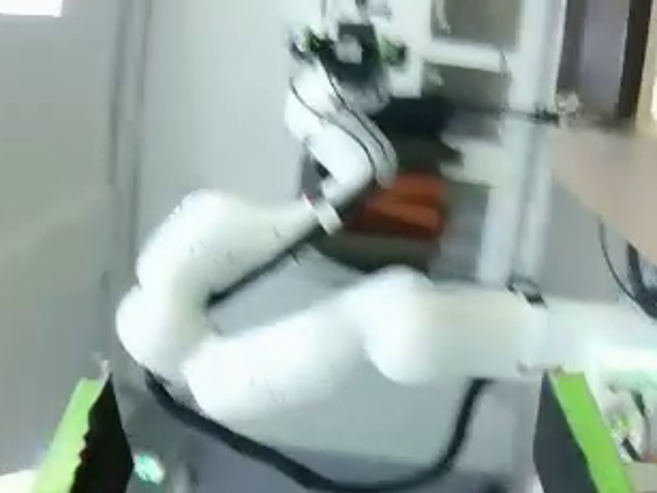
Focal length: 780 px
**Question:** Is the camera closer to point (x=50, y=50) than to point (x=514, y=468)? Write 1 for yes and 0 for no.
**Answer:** 1

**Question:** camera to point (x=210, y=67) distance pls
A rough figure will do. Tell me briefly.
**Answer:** Estimated at 446 cm.

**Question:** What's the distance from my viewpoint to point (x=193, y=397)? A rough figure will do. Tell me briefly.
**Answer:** I'd say 105 cm.

